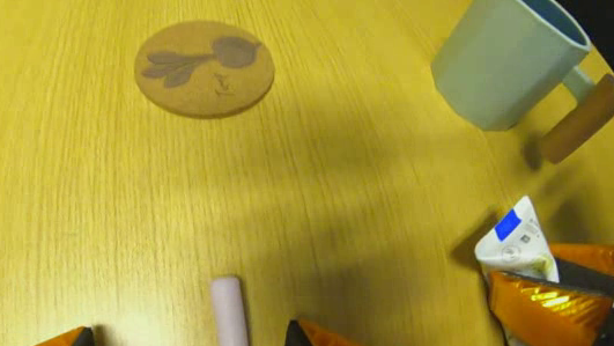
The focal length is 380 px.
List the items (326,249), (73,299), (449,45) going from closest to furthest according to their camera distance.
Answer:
1. (73,299)
2. (326,249)
3. (449,45)

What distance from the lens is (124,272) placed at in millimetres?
144

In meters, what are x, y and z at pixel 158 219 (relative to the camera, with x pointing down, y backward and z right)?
(0.024, -0.159, -0.067)

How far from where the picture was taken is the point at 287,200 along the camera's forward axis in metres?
0.183

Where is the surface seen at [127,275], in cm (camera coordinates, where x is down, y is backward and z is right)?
(5.3, -14.4, -7.7)

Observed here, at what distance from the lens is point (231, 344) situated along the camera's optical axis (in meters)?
0.136

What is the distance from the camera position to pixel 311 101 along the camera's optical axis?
0.218 metres

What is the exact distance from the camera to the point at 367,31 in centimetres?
26.2

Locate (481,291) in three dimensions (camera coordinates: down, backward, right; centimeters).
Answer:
(7.3, -19.1, 10.8)

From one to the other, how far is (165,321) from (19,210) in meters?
0.097

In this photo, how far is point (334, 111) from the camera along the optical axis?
8.60 inches

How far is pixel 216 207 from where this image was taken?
0.169 metres

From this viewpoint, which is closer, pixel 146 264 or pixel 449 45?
pixel 146 264

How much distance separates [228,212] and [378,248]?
0.080 m

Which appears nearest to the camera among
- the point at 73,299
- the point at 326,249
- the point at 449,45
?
the point at 73,299

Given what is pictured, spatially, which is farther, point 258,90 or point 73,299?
point 258,90

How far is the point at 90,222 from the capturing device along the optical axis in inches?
5.85

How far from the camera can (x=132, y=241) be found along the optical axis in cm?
15.1

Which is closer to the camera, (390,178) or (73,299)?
(73,299)

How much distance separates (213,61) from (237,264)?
0.439 feet

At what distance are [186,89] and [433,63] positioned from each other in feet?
0.595

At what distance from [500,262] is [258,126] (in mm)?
151

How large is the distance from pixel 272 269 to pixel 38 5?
0.895 feet
